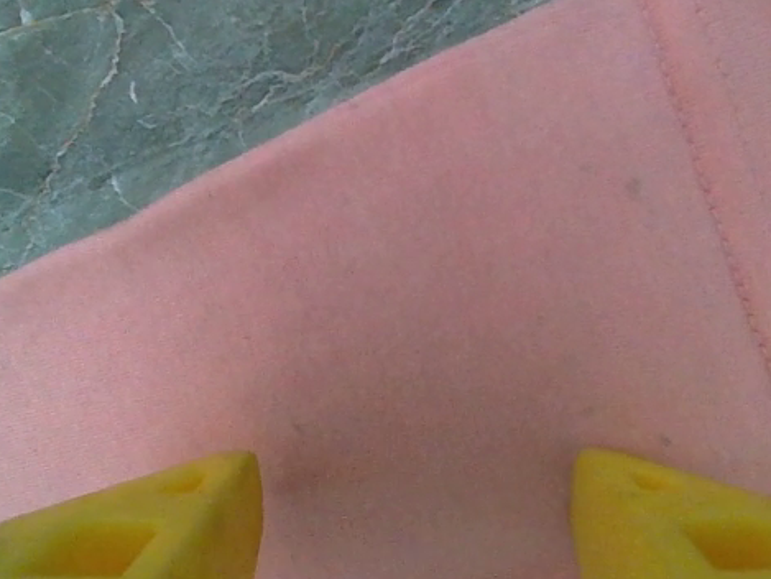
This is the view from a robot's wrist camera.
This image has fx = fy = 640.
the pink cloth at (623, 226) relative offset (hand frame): 3 cm right, 3 cm up and 1 cm forward
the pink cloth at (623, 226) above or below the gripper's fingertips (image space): above
